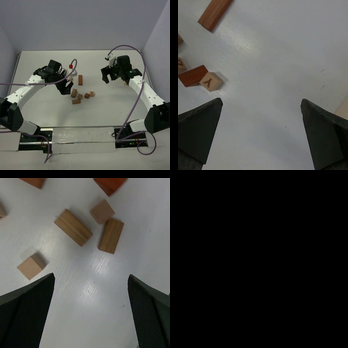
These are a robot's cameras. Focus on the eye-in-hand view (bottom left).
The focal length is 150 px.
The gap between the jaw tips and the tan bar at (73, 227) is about 12 cm.
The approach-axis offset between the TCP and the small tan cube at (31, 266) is 6 cm.
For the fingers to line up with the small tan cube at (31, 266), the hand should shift 10 cm to the left.
